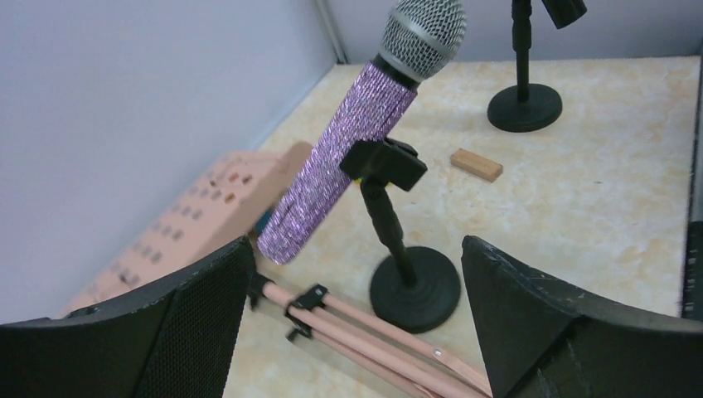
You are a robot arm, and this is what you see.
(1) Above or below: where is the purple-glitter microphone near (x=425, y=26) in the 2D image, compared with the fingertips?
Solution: In the 2D image, the purple-glitter microphone near (x=425, y=26) is above the fingertips.
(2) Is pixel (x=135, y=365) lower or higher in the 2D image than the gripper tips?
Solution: In the 2D image, pixel (x=135, y=365) appears lower than the gripper tips.
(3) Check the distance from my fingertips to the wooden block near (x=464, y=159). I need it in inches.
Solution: It measures 16.5 inches.
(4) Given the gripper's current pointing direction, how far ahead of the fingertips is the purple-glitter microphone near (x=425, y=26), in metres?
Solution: I'd say 0.132 metres.
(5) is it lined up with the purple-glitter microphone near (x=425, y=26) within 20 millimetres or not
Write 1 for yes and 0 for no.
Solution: 0
